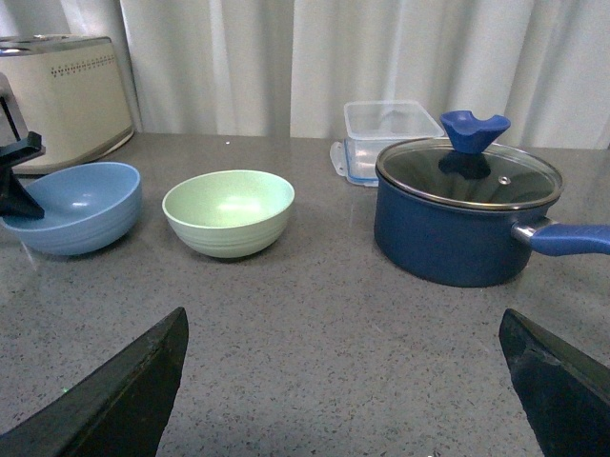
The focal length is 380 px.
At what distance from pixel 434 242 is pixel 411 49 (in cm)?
44.6

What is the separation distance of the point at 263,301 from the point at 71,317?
6.40 inches

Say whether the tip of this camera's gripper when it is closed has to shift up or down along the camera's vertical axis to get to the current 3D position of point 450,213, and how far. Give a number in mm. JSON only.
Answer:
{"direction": "up", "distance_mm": 38}

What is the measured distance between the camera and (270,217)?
351 millimetres

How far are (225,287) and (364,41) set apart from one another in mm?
525

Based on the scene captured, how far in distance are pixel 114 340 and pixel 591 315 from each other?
1.281 ft

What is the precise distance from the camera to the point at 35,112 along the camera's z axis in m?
0.52

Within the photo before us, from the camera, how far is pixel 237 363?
0.28 m

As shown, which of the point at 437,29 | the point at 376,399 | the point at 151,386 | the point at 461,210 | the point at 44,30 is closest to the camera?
the point at 151,386

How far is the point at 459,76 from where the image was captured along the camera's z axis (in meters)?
0.67

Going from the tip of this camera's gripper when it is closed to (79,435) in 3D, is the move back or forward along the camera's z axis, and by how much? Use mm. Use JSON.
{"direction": "back", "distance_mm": 41}

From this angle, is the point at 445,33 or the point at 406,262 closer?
the point at 406,262

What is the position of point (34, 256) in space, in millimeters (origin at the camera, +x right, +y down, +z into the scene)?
(-286, 25, 398)

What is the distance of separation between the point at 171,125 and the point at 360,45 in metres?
0.40

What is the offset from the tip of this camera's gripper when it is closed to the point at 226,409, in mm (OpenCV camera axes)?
(-59, 92, 143)

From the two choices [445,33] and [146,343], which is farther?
[445,33]

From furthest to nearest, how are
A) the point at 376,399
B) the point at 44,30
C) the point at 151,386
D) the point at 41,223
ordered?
the point at 44,30 → the point at 41,223 → the point at 376,399 → the point at 151,386

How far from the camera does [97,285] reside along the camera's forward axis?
13.99 inches

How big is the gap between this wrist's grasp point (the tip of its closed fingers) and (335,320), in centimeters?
21.8

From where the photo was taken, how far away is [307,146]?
70.2cm

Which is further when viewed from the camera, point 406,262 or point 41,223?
point 41,223

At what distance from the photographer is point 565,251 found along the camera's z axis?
0.28m

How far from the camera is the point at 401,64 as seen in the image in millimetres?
650

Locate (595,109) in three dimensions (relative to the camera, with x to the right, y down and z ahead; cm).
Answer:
(50.8, -21.8, 65.9)

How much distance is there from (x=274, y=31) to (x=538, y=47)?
448 mm

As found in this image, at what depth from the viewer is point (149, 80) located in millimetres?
715

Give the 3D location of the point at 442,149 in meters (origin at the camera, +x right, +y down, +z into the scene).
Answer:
(0.144, -0.089, 0.398)
